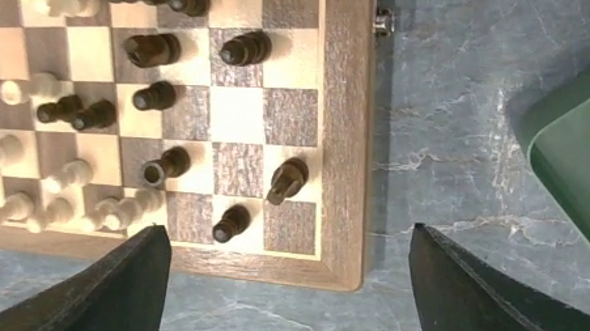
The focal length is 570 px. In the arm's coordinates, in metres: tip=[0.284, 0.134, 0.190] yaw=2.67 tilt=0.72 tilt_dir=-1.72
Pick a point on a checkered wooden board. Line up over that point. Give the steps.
Checkered wooden board: at (272, 111)
Spot straight below the gripper: (371, 145)
Error right in the image: about -0.052 m
Error up in the image: about 0.018 m
Image right, in the arm's axes = (cos(yaw), sin(yaw)) = (cos(2.67), sin(2.67)) = (-0.891, 0.454)
Image up, in the arm's axes = (-sin(yaw), cos(yaw)) = (-0.454, -0.891)
Move = error right * image right + error up * image up = -0.052 * (-0.891, 0.454) + 0.018 * (-0.454, -0.891) = (0.038, -0.040) m
Target = tip + move = (0.284, 0.134) + (0.038, -0.040) = (0.322, 0.094) m
Distance to move = sqrt(0.038^2 + (-0.040)^2) = 0.055 m
Lined up before the move (within 0.02 m)? 0.055 >= 0.02, so no
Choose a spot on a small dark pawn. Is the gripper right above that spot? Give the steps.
Small dark pawn: at (234, 223)
Spot straight below the gripper: (371, 145)
Error right in the image: about -0.070 m
Error up in the image: about -0.040 m
Image right, in the arm's axes = (cos(yaw), sin(yaw)) = (cos(2.67), sin(2.67)) = (-0.891, 0.454)
Image up, in the arm's axes = (-sin(yaw), cos(yaw)) = (-0.454, -0.891)
Move = error right * image right + error up * image up = -0.070 * (-0.891, 0.454) + (-0.040) * (-0.454, -0.891) = (0.081, 0.004) m
Target = tip + move = (0.284, 0.134) + (0.081, 0.004) = (0.365, 0.138) m
Distance to move = sqrt(0.081^2 + 0.004^2) = 0.081 m
Lined up (within 0.02 m)? 0.081 >= 0.02, so no
